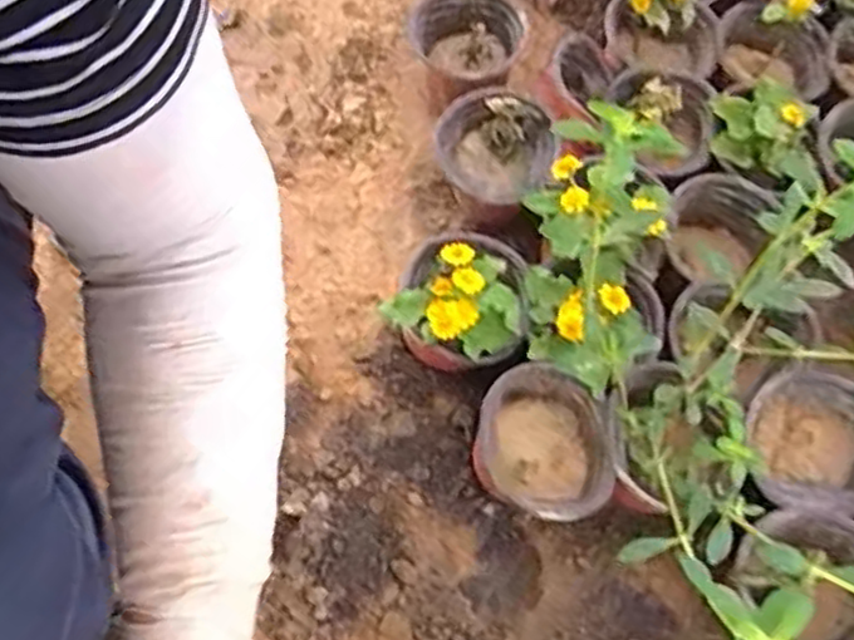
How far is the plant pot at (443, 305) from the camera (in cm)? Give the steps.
Endpoints: (379, 309), (525, 309)
Real size ~ 10.7 cm
Size in the image = 525 - 379 = 146 px
Focal length ~ 830 px
Distance from the camera = focal length * real size / size in the image = 830 * 10.7 / 146 = 60.8 cm
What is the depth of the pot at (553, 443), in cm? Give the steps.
Endpoints: (539, 364), (540, 521)
Real size ~ 10.9 cm
Size in the image = sqrt((540 - 539)**2 + (521 - 364)**2) = 157 px
Distance from the camera = focal length * real size / size in the image = 830 * 10.9 / 157 = 57.6 cm
